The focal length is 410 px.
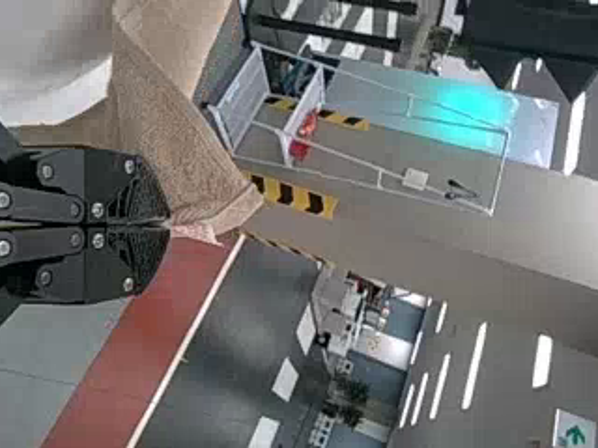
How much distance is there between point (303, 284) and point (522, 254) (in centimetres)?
402.9

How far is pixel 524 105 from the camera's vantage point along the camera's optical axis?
2545mm

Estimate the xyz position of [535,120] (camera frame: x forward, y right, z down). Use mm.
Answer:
(2484, 1472, -646)

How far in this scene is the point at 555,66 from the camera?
74.98 inches

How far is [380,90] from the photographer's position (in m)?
2.727

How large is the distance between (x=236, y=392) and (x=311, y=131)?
3302 mm

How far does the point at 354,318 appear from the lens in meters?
8.579

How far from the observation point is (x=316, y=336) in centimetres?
872.3

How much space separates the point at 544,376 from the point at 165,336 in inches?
125.31

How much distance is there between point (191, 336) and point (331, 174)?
1.610 metres

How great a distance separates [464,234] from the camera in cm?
212.9

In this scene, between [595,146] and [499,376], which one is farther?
[499,376]

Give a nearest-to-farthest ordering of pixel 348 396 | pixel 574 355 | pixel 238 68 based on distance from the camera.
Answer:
pixel 238 68
pixel 574 355
pixel 348 396

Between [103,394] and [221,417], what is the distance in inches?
91.71

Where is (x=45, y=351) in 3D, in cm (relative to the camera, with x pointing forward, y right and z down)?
(167.7, -104.4, 52.8)

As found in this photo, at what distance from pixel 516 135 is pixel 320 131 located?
120.2 cm

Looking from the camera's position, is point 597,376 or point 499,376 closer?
point 597,376

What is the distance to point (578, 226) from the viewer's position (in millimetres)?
2079

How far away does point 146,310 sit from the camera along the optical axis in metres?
2.318

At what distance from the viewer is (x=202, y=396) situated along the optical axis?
3558 mm

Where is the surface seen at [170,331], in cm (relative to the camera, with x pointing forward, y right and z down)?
(266.5, -83.7, 70.4)

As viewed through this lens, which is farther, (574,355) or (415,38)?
(415,38)

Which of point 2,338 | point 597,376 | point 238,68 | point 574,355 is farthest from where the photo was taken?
point 574,355
